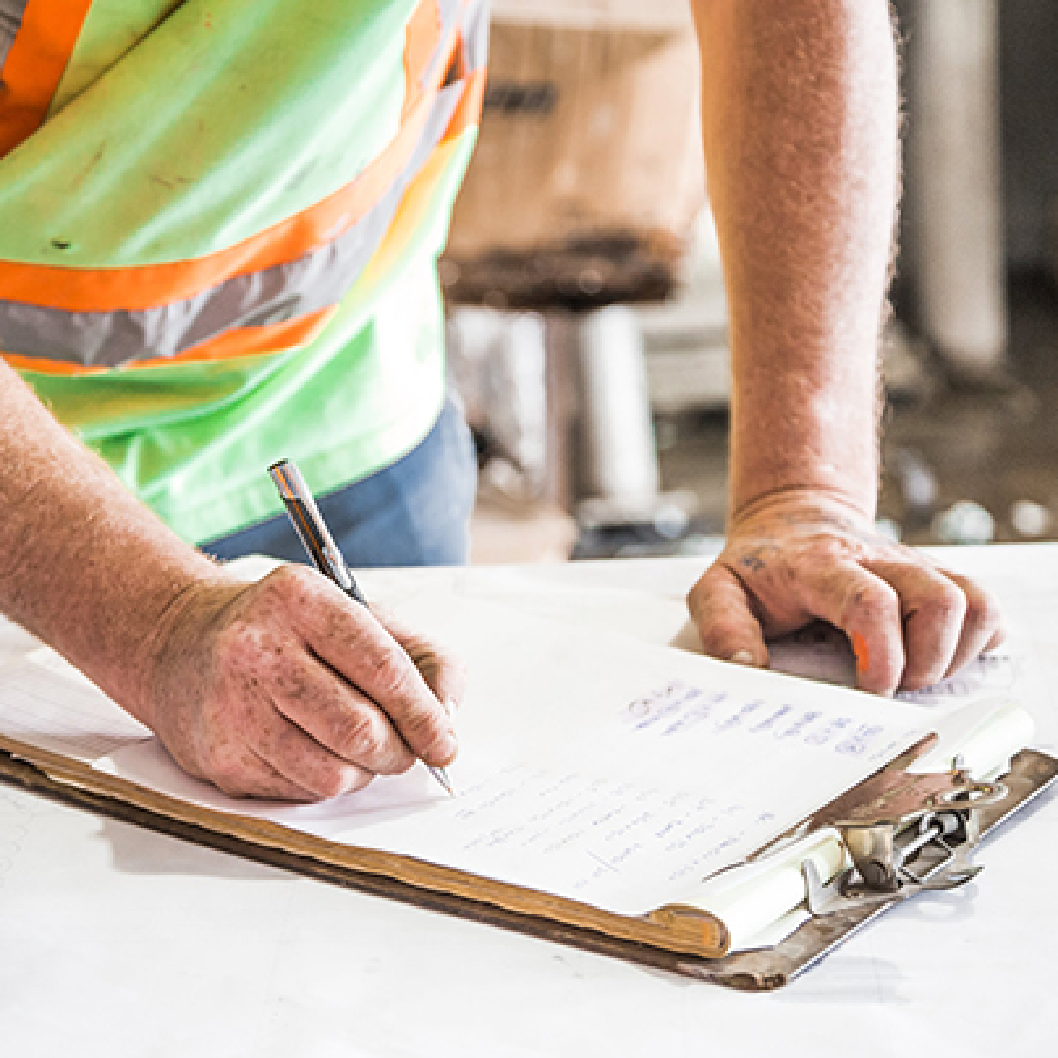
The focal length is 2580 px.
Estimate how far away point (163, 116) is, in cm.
85.4
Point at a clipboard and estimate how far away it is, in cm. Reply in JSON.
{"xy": [734, 967], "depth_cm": 67.0}
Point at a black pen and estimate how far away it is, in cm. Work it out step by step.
Pixel: (323, 551)
Edges: (278, 462), (454, 794)
Apparent span = √((454 − 278)² + (794 − 462)²) = 376 px
Physical span ≈ 11.5 cm
Depth = focal length × physical span / apparent span = 2580 × 11.5 / 376 = 78.9 cm
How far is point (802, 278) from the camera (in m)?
0.934
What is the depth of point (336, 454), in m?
1.029
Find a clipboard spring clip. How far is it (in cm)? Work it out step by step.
Pixel: (904, 839)
Edges: (807, 894), (1001, 784)
Apparent span = √((1001 − 807)² + (894 − 784)²) = 223 px
Physical span ≈ 6.1 cm
Depth = focal length × physical span / apparent span = 2580 × 6.1 / 223 = 70.6 cm
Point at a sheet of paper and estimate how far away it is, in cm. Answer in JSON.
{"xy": [543, 758], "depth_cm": 76.5}
